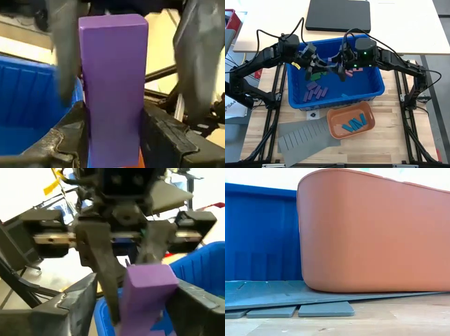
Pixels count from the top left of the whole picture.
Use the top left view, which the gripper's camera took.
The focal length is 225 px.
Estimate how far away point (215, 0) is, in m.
0.10
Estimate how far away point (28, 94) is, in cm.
48.7
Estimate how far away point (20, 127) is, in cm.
54.9
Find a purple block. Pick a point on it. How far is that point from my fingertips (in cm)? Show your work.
Where the fingertips would meet: pixel (116, 112), depth ~ 11.0 cm
Purple block: pixel (113, 85), depth ~ 9.4 cm
Ahead = object depth - fingertip depth = 9.4 - 11.0 = -1.6 cm
Right of the fingertips ~ -0.3 cm
Down from the fingertips ~ -1.4 cm
Total distance = sqrt(ahead**2 + right**2 + down**2) = sqrt((-1.6)**2 + (-0.3)**2 + (-1.4)**2) = 2.1 cm
